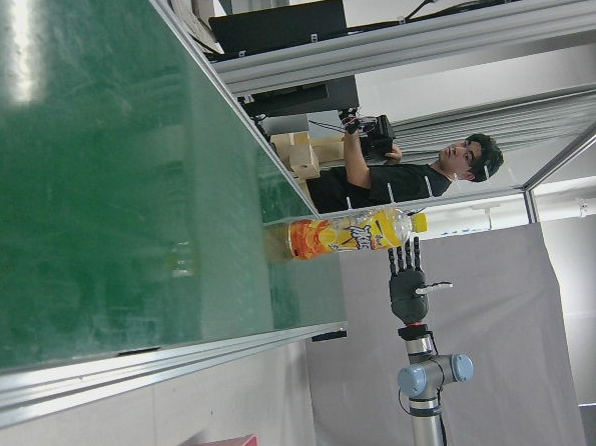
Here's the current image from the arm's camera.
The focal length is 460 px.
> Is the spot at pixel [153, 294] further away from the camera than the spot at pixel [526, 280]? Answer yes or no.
No.
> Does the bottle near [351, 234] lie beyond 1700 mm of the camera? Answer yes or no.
No.
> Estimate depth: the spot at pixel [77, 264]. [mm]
207
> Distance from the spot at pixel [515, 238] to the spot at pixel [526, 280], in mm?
155
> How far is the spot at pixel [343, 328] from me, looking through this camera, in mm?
1372
